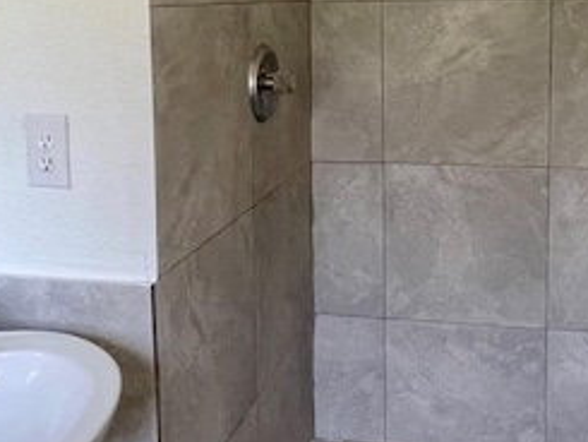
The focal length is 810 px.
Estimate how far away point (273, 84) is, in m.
1.85
